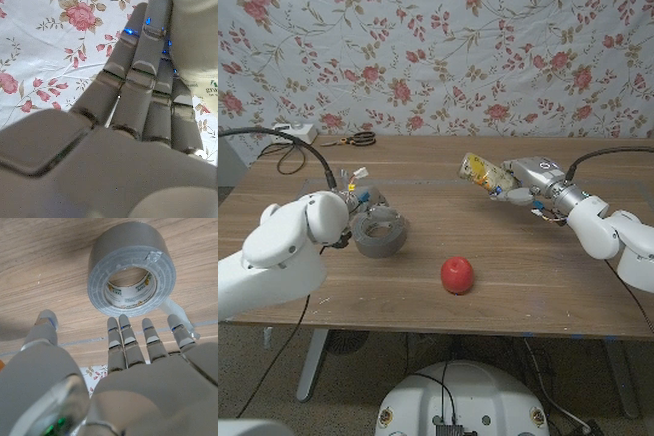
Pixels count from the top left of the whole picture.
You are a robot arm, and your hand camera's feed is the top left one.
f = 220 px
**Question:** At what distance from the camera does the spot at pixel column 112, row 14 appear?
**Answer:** Depth: 520 mm.

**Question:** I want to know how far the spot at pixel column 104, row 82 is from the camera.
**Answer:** 111 mm, roughly.

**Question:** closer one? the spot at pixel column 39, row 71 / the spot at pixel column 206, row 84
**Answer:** I'd say the spot at pixel column 206, row 84.

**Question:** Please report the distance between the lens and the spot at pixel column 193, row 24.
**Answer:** 104 mm or so.

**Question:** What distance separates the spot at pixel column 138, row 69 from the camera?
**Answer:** Maybe 113 mm.

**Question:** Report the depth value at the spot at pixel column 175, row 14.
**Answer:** I'd estimate 113 mm.

